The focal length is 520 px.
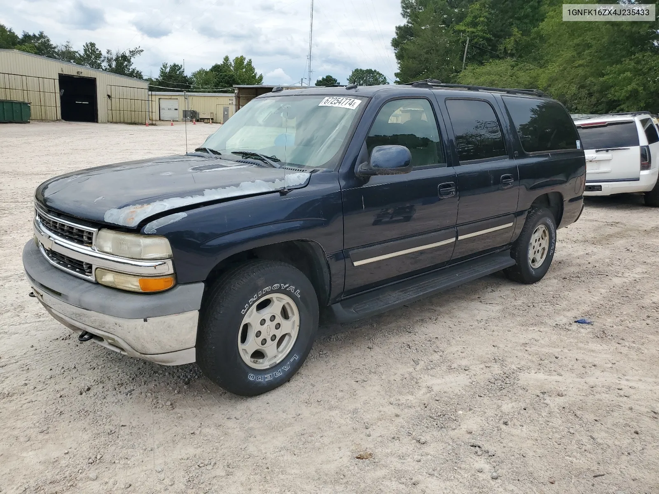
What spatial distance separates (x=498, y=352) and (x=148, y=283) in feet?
8.88

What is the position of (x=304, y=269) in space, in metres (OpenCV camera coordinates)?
(-0.17, 0.16, 3.65)

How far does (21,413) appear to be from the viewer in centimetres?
306

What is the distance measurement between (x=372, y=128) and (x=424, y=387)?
6.20ft

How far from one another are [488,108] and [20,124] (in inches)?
1327

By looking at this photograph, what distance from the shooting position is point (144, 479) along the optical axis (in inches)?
101

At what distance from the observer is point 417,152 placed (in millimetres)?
4176

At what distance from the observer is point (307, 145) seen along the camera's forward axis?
387 centimetres

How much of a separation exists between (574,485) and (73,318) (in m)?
2.83

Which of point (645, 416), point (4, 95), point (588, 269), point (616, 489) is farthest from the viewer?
point (4, 95)

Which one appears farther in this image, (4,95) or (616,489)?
(4,95)

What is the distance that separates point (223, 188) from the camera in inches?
124

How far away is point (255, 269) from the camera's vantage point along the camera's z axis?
317 cm

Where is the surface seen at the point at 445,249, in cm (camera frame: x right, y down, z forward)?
(99, 2, 447)

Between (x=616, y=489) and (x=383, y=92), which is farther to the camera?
(x=383, y=92)

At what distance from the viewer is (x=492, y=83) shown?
42031 mm

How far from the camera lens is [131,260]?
2.80 metres

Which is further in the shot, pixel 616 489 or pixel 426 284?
pixel 426 284

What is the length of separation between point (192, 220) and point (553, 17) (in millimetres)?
34484

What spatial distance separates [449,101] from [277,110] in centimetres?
151

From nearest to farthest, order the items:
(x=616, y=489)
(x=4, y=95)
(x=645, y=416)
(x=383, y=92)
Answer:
(x=616, y=489), (x=645, y=416), (x=383, y=92), (x=4, y=95)

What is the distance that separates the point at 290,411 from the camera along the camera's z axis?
3.22m

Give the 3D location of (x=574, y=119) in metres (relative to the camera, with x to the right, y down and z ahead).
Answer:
(5.27, -2.74, 11.21)
